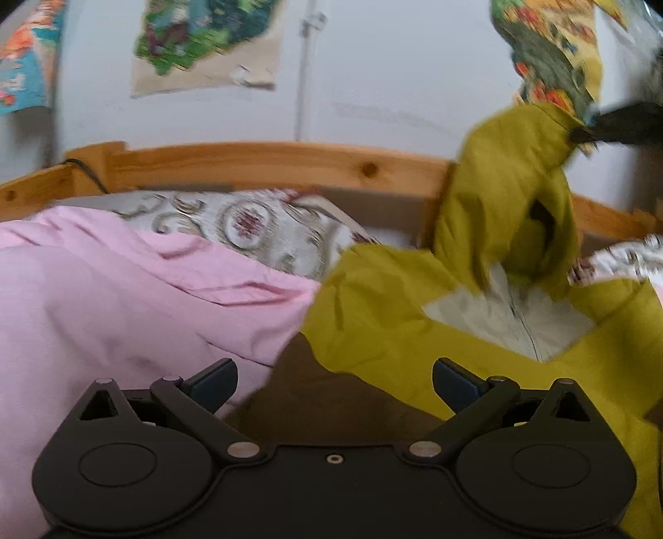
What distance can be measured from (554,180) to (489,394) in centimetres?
40.6

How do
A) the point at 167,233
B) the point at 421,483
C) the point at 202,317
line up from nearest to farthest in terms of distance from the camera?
1. the point at 421,483
2. the point at 202,317
3. the point at 167,233

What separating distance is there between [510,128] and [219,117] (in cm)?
43.0

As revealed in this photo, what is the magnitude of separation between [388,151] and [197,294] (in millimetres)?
296

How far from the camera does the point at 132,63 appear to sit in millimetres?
342

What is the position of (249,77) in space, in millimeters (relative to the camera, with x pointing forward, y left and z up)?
(378, 129, 312)

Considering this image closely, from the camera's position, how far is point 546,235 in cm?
34.4

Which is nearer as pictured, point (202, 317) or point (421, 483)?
point (421, 483)

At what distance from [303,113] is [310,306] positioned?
11.87 inches

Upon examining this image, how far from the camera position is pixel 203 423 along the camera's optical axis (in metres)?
0.068

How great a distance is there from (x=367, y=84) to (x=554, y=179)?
0.303 meters

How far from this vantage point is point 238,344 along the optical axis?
0.230m

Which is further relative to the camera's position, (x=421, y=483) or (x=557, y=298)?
(x=557, y=298)

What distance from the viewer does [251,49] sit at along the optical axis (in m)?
0.355

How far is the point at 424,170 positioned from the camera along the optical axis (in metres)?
0.379

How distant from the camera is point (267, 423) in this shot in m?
0.182

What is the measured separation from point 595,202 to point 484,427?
1.804 feet

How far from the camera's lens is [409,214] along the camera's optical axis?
0.420 metres

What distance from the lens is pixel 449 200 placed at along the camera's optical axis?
1.154 ft

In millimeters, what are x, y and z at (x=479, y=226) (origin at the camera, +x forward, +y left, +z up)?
(328, -167, 68)

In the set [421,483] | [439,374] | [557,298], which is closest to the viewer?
[421,483]

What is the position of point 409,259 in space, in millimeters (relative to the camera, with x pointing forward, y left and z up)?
(345, -85, 29)

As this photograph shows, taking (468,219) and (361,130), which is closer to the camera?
(468,219)
